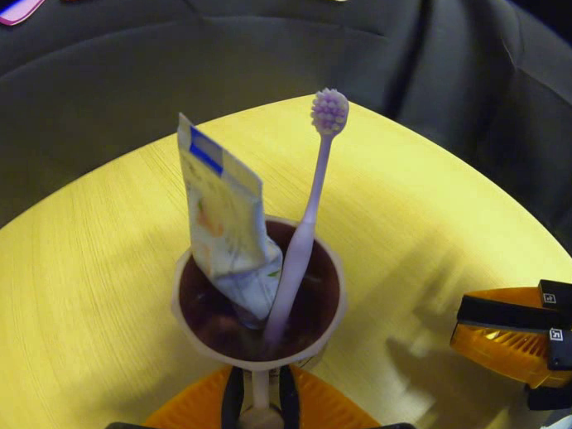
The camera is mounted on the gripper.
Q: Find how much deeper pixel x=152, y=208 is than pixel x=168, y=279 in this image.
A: I'd say 59 mm.
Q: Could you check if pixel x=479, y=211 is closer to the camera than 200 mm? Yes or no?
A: no
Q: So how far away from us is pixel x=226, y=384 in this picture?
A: Approximately 93 mm.
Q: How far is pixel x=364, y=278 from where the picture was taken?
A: 224 mm or so.
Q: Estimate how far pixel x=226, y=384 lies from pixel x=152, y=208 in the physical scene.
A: It's about 236 mm.
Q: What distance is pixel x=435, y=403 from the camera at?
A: I'd estimate 139 mm.
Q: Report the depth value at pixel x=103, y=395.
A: Pixel x=103, y=395 sits about 123 mm away.
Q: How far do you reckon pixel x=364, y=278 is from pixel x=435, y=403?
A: Roughly 148 mm in a straight line.
